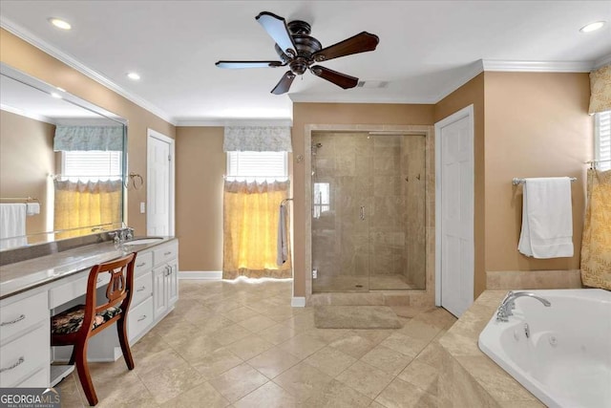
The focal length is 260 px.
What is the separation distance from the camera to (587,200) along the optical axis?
7.43 feet

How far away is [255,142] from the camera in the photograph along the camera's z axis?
4.05 m

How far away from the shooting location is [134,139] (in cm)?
311

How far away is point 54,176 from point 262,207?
7.94 feet

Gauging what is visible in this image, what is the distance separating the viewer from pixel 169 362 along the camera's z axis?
207cm

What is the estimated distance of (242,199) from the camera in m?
4.11

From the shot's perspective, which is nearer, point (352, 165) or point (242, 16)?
point (242, 16)

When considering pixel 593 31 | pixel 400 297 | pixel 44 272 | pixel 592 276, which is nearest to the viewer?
pixel 44 272

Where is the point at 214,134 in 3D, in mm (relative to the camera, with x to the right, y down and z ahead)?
(-1450, -1109, 4156)

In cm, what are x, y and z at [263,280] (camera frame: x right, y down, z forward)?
(-67, 120, 409)

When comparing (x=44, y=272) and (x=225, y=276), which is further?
(x=225, y=276)

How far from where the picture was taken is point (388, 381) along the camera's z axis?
1.84m

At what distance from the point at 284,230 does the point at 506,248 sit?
2431 mm

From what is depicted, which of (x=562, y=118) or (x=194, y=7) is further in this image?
(x=562, y=118)

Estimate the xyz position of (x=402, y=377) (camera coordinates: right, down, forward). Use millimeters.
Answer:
(698, 1251, 1881)

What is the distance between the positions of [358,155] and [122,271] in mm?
2818

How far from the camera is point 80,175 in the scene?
2340mm

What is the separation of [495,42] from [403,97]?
1178mm

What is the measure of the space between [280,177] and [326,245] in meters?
1.35

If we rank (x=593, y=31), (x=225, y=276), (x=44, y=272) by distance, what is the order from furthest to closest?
(x=225, y=276), (x=593, y=31), (x=44, y=272)

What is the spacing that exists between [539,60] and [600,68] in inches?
19.8

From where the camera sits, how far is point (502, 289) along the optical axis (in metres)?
2.29

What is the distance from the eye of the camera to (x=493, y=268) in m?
2.32
